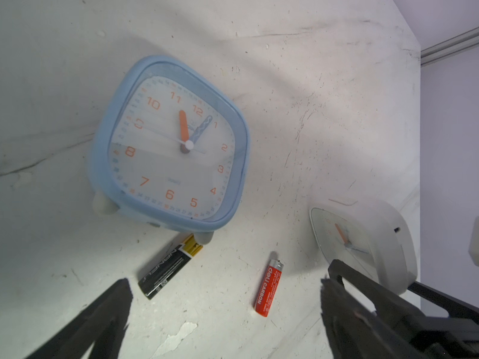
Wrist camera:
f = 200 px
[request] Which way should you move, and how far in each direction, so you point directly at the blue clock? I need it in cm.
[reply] 3.5 centimetres to the left, then 4.2 centimetres up
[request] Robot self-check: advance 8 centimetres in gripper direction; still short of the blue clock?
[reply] nope
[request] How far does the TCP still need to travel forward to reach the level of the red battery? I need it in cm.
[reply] 7.5 centimetres
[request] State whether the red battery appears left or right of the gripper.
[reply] right
